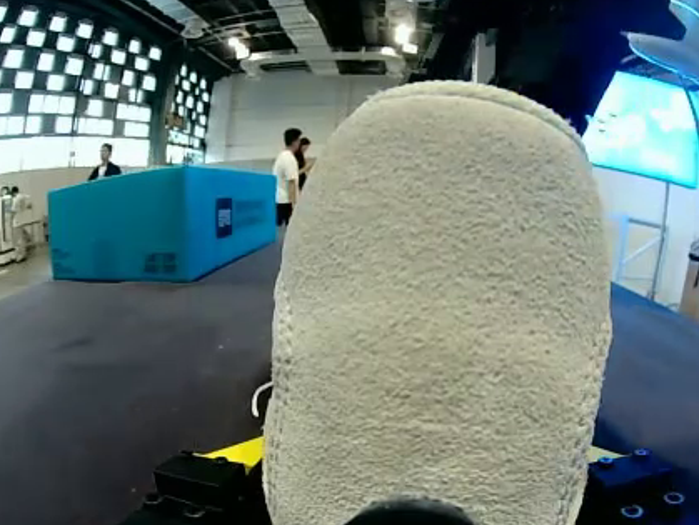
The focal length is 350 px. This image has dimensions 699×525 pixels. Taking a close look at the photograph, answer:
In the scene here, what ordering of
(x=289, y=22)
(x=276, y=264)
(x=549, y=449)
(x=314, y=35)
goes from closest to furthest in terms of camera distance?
(x=549, y=449), (x=276, y=264), (x=289, y=22), (x=314, y=35)

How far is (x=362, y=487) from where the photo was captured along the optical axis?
2.00 inches

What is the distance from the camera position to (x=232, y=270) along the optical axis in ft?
1.545

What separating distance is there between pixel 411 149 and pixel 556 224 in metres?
0.028

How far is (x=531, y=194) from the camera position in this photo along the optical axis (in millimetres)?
53

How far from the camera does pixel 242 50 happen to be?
5.685 m

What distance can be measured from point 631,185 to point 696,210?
2.339 ft

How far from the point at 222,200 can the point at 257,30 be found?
6.371 m

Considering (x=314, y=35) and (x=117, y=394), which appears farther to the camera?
(x=314, y=35)

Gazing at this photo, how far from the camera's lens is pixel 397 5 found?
4.763 metres

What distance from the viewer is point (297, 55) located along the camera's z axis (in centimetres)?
590.7

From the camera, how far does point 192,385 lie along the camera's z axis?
7.28 inches

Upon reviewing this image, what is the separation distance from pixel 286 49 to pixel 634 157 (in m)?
6.390

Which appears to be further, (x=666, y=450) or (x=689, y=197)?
(x=689, y=197)

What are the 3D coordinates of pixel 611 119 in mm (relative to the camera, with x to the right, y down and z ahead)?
(1448, -903, 1511)

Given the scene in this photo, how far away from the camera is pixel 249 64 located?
6129mm

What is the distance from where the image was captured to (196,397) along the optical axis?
6.85 inches

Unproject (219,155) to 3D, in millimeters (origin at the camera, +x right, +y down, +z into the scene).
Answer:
(-2675, -2168, 6589)

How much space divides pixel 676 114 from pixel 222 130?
709.3 centimetres

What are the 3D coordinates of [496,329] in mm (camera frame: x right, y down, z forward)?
(22, 10, 50)

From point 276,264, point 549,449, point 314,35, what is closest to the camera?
point 549,449

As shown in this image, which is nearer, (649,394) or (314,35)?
(649,394)

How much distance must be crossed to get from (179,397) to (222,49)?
7245mm
